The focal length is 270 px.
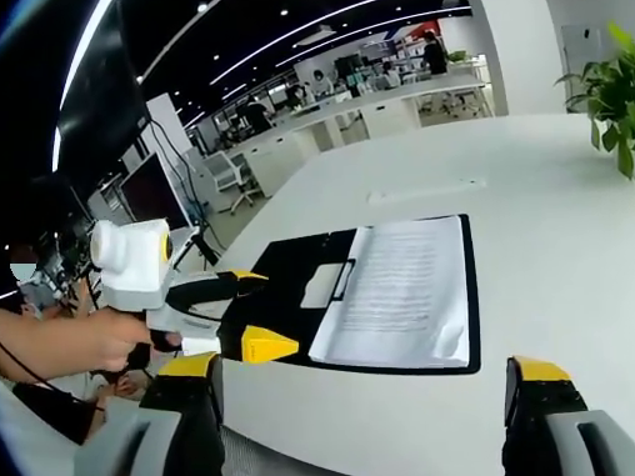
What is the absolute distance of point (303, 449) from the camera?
0.798 feet

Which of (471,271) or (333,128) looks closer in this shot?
(471,271)

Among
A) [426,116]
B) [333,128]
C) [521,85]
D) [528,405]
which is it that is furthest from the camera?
[426,116]

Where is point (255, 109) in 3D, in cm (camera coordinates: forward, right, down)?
(464.1, -128.5, -249.6)

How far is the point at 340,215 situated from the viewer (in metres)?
0.662

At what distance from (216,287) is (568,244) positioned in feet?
1.661

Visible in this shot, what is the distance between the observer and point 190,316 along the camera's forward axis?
205 mm

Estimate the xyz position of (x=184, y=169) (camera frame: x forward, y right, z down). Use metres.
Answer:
(3.736, -2.155, -1.086)

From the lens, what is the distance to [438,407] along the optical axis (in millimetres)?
219

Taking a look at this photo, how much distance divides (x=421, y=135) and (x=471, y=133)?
212 millimetres

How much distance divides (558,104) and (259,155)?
11.239 ft

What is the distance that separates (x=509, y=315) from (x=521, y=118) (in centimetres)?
96.5

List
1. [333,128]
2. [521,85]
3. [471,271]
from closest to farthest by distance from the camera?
[471,271] → [521,85] → [333,128]

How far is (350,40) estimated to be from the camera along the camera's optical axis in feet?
15.861

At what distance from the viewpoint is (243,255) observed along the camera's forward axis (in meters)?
0.725

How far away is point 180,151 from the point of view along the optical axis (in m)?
4.001

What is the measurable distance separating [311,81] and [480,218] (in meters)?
5.987

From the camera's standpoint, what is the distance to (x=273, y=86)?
5.088 m

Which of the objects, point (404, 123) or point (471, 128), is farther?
point (404, 123)

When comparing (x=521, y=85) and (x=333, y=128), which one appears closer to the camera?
(x=521, y=85)

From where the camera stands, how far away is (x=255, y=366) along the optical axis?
38.5cm

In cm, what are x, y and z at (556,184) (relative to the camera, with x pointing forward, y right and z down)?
(38.7, 51.0, -12.6)

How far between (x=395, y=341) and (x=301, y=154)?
2.689 m
